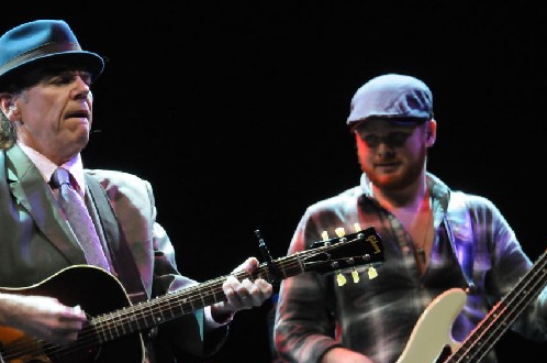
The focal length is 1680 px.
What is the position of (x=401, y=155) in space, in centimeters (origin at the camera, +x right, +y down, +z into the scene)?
(54, -11, 716)

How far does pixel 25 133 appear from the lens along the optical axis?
6787 millimetres

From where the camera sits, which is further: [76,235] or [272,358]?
[272,358]

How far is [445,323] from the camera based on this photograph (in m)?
6.57

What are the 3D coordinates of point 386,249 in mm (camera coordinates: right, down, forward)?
(473, 284, 7086)

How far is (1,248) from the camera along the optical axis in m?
6.14

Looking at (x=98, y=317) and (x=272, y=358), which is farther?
(x=272, y=358)

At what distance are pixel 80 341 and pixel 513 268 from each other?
6.88 ft

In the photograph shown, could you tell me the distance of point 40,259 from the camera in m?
6.15

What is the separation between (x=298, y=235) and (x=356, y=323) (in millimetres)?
528

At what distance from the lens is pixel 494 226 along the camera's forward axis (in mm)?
7342

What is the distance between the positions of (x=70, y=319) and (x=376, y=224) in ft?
6.04

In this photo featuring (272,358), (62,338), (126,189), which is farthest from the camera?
(272,358)

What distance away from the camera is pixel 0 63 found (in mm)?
6746

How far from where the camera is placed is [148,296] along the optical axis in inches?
255

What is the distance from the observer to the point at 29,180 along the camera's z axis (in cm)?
640

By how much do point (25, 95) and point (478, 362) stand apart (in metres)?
2.07

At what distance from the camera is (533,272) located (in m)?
6.71

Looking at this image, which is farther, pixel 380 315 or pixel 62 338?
pixel 380 315

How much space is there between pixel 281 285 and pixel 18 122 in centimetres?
138

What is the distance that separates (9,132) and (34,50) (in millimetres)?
538

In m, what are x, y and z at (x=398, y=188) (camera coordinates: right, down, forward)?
(0.54, 0.03, 7.25)

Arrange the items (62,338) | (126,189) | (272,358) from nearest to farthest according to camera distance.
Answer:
(62,338) → (126,189) → (272,358)
